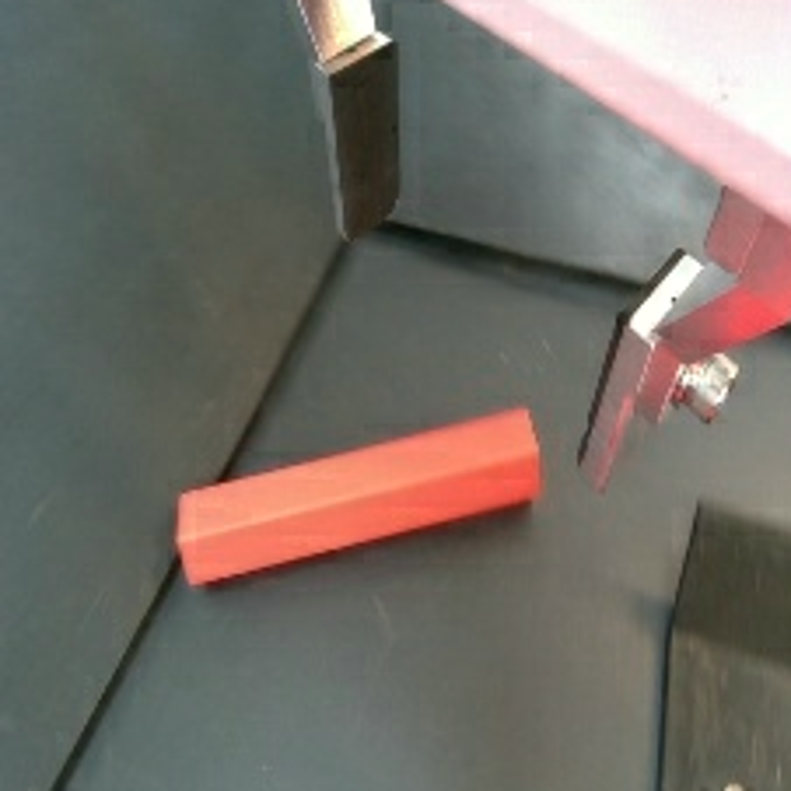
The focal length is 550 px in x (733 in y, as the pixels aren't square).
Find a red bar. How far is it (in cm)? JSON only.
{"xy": [481, 467], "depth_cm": 22.9}
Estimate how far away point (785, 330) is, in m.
0.297
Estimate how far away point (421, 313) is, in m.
0.312
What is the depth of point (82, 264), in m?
0.228
